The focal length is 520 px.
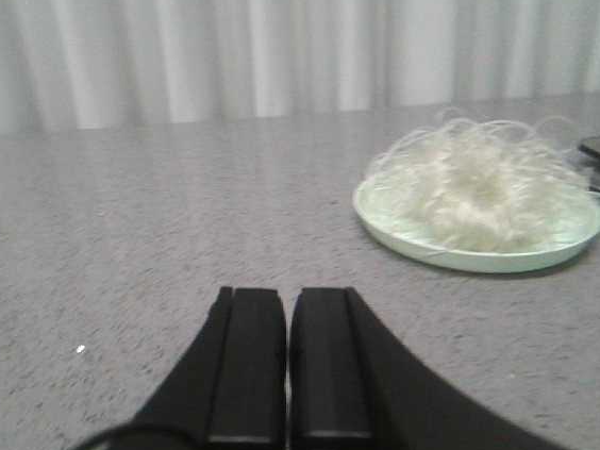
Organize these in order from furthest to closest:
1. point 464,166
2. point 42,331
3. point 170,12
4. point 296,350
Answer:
point 170,12, point 464,166, point 42,331, point 296,350

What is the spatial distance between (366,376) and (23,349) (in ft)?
0.936

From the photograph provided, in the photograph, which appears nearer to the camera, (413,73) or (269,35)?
(269,35)

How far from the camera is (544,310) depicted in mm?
323

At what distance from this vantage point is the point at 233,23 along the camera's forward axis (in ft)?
2.417

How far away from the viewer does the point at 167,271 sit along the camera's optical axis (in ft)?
1.254

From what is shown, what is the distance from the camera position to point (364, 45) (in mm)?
766

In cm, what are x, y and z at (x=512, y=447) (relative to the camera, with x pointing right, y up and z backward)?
(2.6, -2.7, -6.6)

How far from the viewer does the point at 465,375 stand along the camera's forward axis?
275 mm

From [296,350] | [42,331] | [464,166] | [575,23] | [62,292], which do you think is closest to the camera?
[296,350]

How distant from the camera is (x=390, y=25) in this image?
2.556 ft

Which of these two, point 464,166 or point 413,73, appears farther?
point 413,73

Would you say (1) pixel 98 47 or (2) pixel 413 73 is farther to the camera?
(2) pixel 413 73

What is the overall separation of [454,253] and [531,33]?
1.922 ft

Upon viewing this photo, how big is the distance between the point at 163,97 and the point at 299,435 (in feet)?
2.457

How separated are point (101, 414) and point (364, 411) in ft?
0.716

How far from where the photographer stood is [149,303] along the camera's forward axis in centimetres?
34.5

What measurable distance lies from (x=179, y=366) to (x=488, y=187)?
0.334 metres

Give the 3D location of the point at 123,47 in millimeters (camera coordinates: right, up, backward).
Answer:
(-251, 253, -733)

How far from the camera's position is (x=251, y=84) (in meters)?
0.774

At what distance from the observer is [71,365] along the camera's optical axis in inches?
11.57

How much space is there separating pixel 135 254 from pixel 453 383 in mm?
254

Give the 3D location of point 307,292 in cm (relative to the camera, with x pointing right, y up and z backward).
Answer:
(0.2, -1.5, -11.6)
